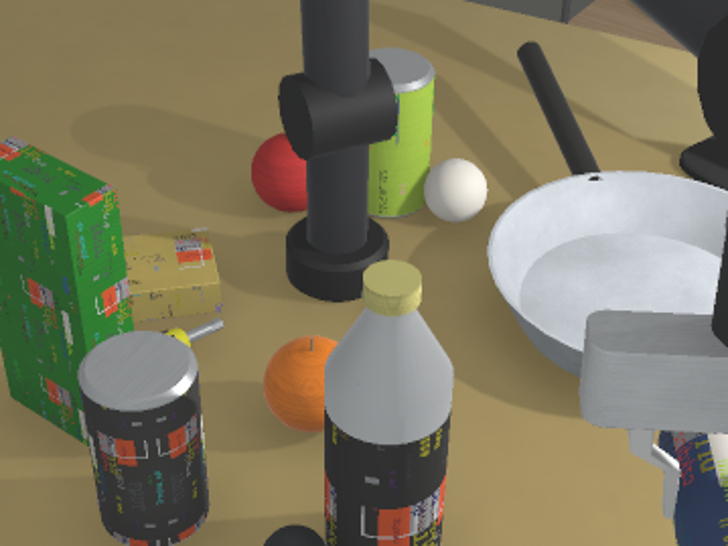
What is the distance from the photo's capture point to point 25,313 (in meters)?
0.830

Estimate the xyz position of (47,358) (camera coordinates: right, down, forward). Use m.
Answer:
(-0.198, 0.054, 0.841)

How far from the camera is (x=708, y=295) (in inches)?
39.23

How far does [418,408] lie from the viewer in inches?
27.01

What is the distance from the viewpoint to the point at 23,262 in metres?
0.801

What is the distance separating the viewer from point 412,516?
28.93 inches

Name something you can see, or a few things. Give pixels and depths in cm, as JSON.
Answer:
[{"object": "can", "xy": [147, 437], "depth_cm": 73.8}, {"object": "box", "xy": [47, 270], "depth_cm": 78.7}]

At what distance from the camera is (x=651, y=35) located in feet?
6.103

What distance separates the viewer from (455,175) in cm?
104.1

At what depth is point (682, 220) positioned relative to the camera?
1.050 m

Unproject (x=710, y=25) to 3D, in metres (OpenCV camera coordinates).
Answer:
(0.139, -0.099, 0.532)
